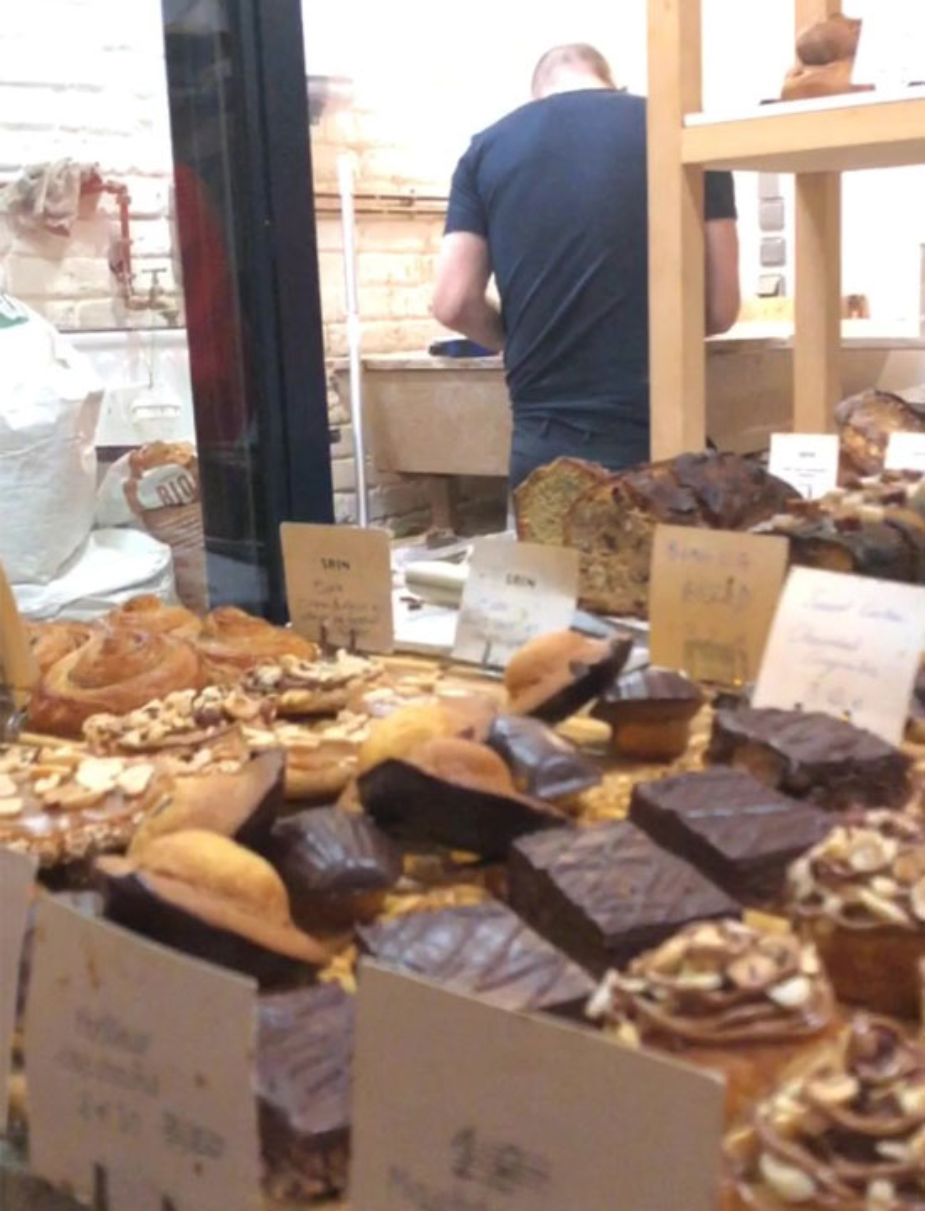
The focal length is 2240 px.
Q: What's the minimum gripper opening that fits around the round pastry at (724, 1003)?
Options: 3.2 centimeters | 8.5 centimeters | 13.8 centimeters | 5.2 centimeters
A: 8.5 centimeters
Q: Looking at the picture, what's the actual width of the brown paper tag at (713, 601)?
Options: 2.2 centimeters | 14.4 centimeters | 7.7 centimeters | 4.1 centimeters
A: 7.7 centimeters
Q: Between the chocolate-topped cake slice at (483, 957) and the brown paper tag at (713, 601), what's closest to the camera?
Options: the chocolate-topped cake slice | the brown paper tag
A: the chocolate-topped cake slice
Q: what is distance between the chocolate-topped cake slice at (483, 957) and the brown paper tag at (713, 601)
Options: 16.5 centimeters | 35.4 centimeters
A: 35.4 centimeters
